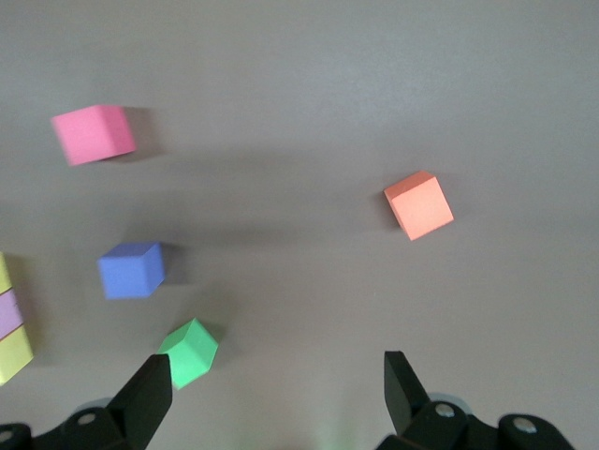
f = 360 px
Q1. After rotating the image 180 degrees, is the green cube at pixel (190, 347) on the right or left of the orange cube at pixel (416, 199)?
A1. right

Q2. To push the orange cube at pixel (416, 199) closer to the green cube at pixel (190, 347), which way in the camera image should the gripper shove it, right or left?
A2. left

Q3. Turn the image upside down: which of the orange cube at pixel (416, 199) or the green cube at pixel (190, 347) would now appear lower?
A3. the orange cube

